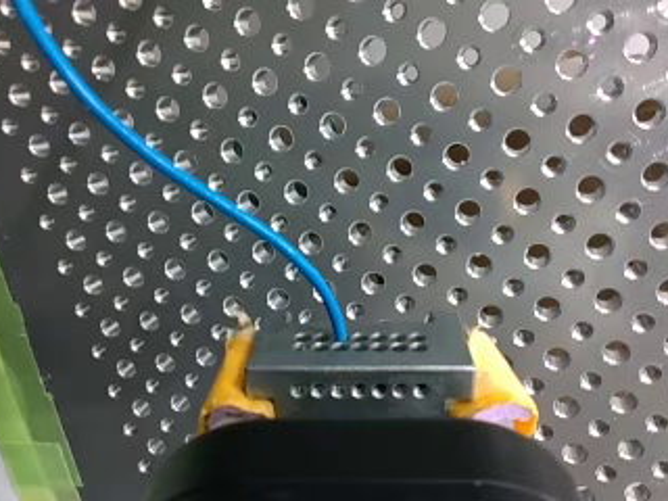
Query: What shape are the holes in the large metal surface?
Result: The holes are round.
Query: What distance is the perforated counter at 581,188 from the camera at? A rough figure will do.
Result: 21cm.
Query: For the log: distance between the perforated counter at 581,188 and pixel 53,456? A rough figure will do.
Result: 27cm.
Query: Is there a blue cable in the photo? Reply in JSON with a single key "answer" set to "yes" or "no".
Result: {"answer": "yes"}
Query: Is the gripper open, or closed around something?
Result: The gripper is closed around a grey metal block.
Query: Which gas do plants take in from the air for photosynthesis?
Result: Plants take in carbon dioxide for photosynthesis.
